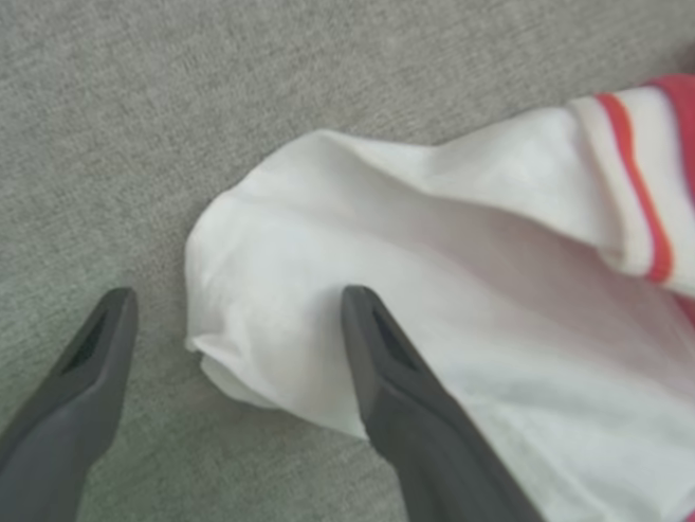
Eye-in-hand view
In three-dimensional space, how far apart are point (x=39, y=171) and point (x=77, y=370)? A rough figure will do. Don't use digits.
five centimetres
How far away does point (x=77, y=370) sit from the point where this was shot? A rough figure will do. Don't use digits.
seven centimetres
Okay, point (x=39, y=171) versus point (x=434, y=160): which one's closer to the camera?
point (x=39, y=171)
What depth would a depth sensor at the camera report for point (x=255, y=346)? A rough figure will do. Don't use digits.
eleven centimetres
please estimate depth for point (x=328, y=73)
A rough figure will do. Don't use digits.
twelve centimetres
